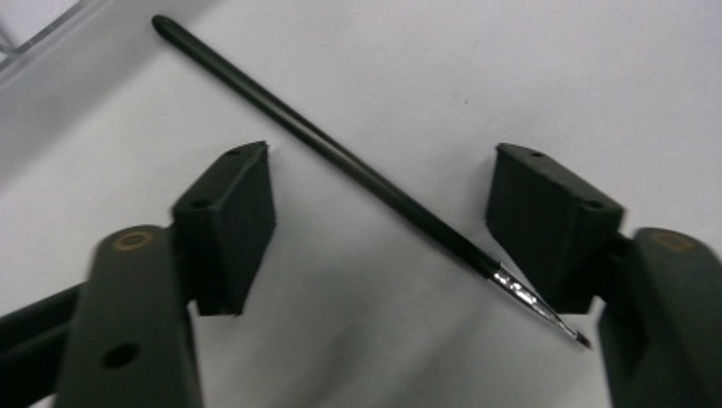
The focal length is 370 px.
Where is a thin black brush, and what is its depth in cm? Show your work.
Position in the image: (341, 157)
Endpoints: (152, 18), (587, 341)
Span in pixels = √((587 - 152)² + (341 - 18)²) = 542 px
True span ≈ 15.4 cm
Depth = focal length · true span / span in pixels = 370 · 15.4 / 542 = 10.5 cm
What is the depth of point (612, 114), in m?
0.106
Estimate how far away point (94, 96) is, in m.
0.102
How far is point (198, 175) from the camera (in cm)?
10.3
